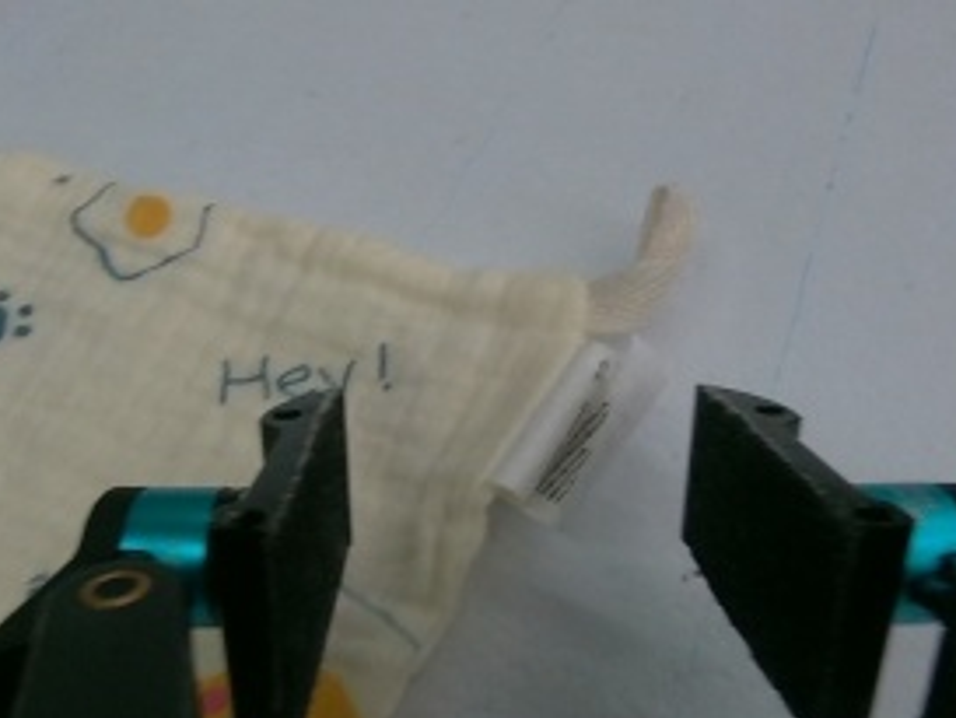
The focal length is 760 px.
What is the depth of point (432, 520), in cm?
12.7
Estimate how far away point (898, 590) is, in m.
0.069
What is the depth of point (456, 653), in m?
0.117
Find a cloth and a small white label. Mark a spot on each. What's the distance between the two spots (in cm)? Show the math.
Cloth: at (12, 334), depth ≈ 15.0 cm
Small white label: at (607, 387), depth ≈ 13.8 cm
Gap across the image ≈ 11.6 cm
Depth gap = 15.0 − 13.8 = 1.2 cm
Straight-line distance = √(gap across the image² + depth gap²) = √(11.6² + 1.2²) = 11.7 cm
